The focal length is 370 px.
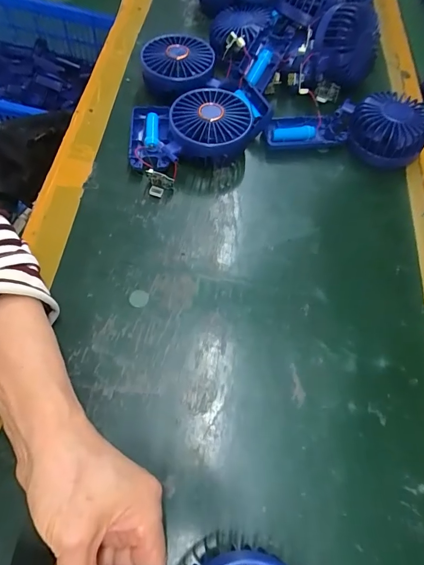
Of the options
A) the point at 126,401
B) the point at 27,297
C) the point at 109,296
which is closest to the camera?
the point at 27,297

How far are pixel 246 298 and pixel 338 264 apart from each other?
100mm

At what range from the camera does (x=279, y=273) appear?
34.6 cm

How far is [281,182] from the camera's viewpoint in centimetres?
40.2

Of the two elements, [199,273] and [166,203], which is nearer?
[199,273]

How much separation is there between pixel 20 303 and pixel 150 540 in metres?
0.17

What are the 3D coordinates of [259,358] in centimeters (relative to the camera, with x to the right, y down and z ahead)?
(4.0, 6.3, 30.7)

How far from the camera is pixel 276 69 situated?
44.1cm

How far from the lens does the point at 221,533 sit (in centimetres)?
25.2

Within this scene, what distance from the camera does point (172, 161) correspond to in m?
0.38

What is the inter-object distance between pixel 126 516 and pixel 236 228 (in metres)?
0.26

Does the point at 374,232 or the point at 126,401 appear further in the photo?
the point at 374,232

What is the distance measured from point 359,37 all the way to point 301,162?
0.14 meters

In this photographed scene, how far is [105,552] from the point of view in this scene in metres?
0.23

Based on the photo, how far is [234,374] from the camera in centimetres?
30.0

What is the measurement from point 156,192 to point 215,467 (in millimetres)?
258

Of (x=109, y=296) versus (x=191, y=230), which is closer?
(x=109, y=296)

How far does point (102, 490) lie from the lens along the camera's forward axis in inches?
7.91

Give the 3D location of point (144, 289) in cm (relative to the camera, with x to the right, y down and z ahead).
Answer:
(-6.0, 0.6, 32.9)

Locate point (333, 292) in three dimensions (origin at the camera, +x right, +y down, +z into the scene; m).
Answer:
(0.113, 0.009, 0.341)

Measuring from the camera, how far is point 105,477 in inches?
8.04

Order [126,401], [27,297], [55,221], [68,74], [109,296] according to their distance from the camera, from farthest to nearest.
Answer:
[68,74] > [55,221] > [109,296] > [126,401] > [27,297]

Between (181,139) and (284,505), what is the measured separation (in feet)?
1.09
